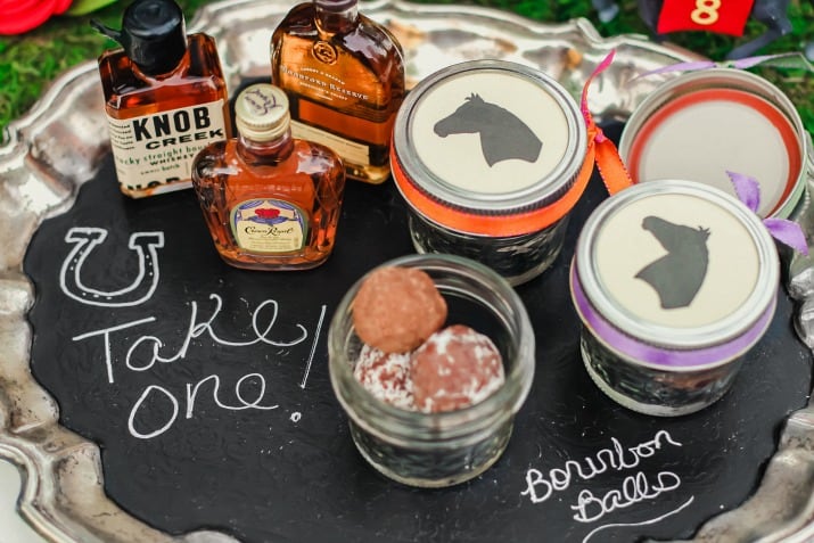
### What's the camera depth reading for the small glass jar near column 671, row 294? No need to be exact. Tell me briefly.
61 cm.

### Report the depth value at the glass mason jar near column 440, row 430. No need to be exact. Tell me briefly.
About 59 cm from the camera.

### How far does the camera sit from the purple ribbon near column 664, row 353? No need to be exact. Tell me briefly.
Somewhere near 60 cm.

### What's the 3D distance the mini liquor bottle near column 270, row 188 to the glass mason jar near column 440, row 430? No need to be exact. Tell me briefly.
Around 12 cm, point to point.

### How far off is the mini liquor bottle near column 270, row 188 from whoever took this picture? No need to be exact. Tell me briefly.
Depth: 65 cm.

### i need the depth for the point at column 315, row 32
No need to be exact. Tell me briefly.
Approximately 66 cm.

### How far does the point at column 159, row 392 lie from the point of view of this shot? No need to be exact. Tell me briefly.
Looks like 65 cm.

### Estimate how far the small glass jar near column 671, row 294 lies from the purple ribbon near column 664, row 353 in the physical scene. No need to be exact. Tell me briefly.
Around 2 cm, point to point.

